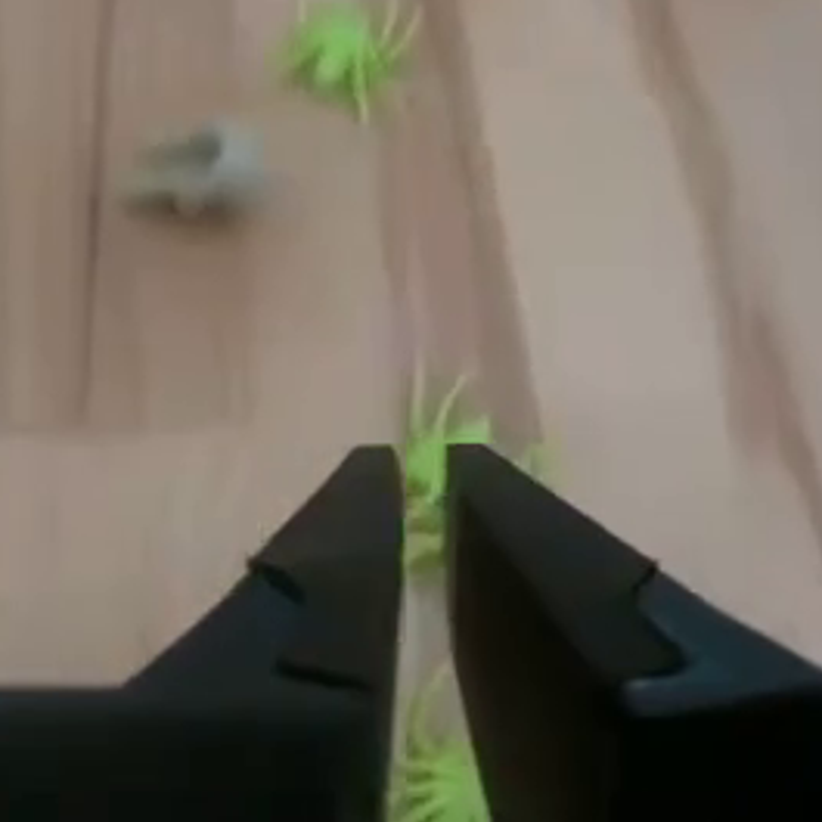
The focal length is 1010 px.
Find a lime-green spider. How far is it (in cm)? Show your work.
Pixel: (345, 48)
Edges: (297, 19), (396, 72)
Span in the image = √((396 - 297)² + (72 - 19)²) = 112 px
True span ≈ 2.2 cm
Depth = focal length · true span / span in the image = 1010 · 2.2 / 112 = 19.8 cm
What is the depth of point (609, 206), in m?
0.189
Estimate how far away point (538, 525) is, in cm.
8.3
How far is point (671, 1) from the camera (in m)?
0.218
